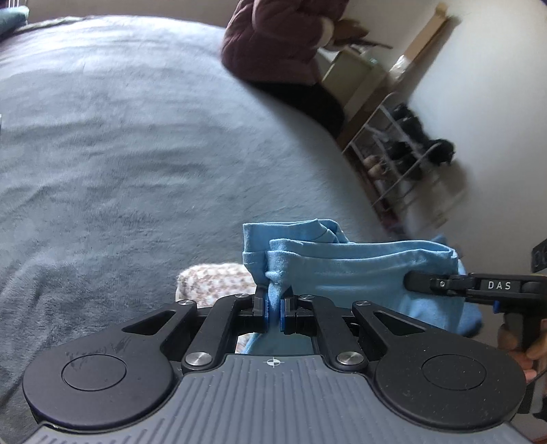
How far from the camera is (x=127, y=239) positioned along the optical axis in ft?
1.040

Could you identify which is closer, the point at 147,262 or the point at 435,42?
the point at 147,262

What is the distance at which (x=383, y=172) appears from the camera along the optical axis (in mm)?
1397

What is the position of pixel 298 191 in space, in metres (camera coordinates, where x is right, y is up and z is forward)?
(0.047, 0.072, 0.526)

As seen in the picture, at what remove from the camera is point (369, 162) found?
1449 millimetres

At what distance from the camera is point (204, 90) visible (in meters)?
0.599

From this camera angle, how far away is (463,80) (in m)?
0.977

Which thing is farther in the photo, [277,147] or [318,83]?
[318,83]

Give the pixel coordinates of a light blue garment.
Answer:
(359,273)

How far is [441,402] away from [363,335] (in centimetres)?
4.3

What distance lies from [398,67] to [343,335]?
181.7 centimetres

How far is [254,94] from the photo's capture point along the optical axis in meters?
0.699

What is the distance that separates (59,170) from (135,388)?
0.449 m

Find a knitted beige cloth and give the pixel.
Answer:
(215, 281)

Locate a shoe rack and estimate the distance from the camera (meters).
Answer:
(403,161), 1.236 meters

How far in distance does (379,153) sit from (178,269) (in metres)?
1.455

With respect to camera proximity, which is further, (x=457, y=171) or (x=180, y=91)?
(x=457, y=171)

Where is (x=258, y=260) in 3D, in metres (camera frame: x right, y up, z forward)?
(-0.010, -0.020, 0.144)

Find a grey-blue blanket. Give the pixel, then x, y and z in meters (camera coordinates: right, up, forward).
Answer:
[136, 143], at (-0.261, 0.154, 0.410)

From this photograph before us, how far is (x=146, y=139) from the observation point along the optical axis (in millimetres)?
426

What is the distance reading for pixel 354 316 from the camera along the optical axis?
9.0 centimetres

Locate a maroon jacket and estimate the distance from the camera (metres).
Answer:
(273, 37), 0.618 metres
